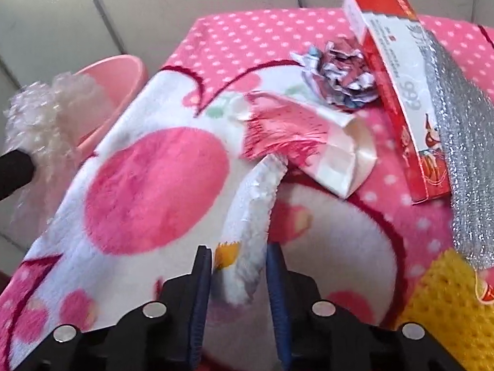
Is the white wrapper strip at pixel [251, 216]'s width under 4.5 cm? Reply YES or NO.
YES
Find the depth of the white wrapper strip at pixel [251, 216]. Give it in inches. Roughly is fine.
Looks like 5 in.
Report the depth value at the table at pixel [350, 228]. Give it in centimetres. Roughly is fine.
Its depth is about 15 cm.
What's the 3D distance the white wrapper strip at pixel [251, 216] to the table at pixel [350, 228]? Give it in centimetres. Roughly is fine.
My estimate is 6 cm.
